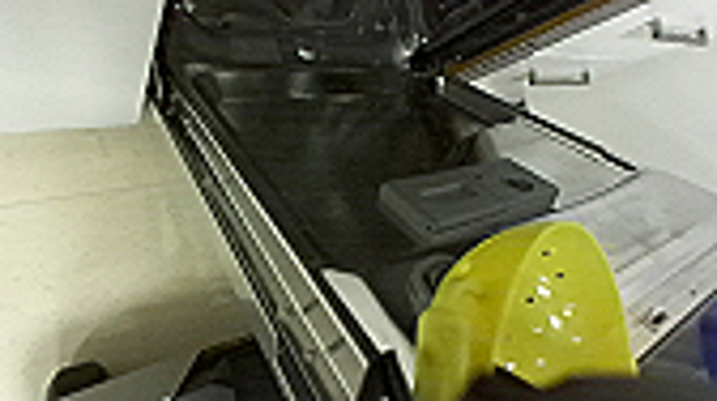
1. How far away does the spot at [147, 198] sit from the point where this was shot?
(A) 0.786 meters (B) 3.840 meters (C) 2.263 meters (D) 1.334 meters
(A)
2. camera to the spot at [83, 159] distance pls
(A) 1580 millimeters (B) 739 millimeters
(B)
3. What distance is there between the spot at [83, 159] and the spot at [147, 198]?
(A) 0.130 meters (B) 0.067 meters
(A)
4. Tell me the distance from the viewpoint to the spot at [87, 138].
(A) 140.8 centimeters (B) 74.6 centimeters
(B)
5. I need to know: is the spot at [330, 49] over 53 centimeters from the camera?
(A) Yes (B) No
(A)
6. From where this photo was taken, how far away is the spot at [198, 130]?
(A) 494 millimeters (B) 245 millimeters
(A)
